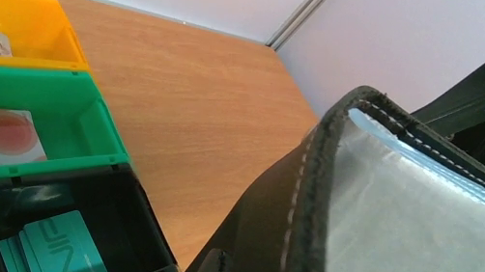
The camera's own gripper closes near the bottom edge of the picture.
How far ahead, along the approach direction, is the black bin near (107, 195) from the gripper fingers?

The black bin near (107, 195): 25.9 centimetres.

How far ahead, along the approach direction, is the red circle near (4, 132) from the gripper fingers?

The red circle near (4, 132): 25.3 centimetres.

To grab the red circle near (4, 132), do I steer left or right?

The red circle near (4, 132)? left.

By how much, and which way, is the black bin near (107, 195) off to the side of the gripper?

Best guess: 14.1 centimetres left.

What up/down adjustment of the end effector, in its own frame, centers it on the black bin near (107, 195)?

Move 16.0 centimetres down.

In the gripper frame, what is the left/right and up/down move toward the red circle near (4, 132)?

You'd move 22.9 centimetres left and 8.4 centimetres down.

